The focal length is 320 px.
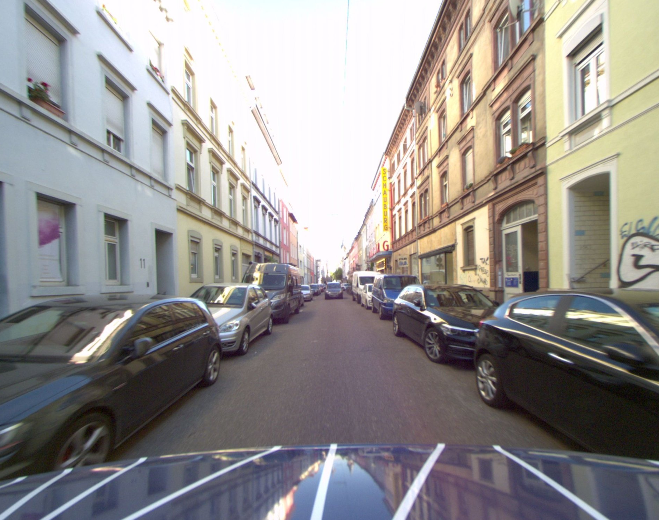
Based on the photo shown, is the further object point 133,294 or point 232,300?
point 133,294

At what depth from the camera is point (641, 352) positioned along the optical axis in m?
2.04

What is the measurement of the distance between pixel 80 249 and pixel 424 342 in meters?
7.99

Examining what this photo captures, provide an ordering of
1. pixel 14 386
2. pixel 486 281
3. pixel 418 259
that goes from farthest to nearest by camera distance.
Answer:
1. pixel 418 259
2. pixel 486 281
3. pixel 14 386

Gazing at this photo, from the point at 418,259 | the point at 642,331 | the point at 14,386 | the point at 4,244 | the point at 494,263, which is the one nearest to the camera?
the point at 642,331

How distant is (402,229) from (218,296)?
2273 centimetres

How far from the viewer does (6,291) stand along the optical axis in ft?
18.8

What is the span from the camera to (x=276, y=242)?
32806 mm

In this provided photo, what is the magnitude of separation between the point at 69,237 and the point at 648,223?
472 inches

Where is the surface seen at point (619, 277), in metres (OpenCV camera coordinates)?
(6.11, 0.39, 6.59)

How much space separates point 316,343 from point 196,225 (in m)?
8.65

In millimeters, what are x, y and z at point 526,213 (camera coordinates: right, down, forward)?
(6293, -1460, 10161)

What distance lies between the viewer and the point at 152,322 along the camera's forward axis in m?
3.75

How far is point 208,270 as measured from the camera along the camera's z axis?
15.0 meters

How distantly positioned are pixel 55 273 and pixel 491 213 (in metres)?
13.2

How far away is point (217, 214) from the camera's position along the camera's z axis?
16653mm

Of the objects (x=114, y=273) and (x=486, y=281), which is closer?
(x=114, y=273)

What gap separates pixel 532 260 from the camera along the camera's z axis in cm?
1159

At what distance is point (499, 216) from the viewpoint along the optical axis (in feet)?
37.7

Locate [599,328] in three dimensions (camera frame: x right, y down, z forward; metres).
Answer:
(2.13, 0.54, 2.43)

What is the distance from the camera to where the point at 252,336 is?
302 inches

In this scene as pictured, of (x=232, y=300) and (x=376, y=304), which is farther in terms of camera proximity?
(x=376, y=304)

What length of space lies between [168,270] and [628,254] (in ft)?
42.8
